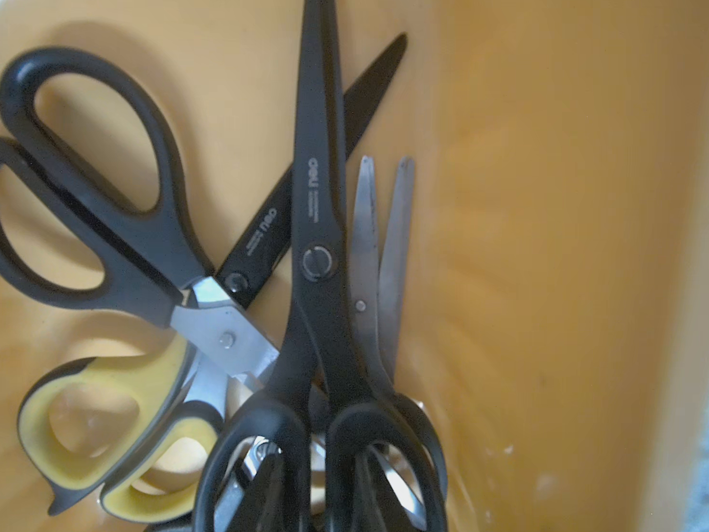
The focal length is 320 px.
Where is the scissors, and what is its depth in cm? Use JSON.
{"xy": [145, 246], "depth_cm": 9.9}
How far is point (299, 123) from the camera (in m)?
0.095
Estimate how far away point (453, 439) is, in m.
0.116
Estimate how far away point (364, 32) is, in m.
0.092
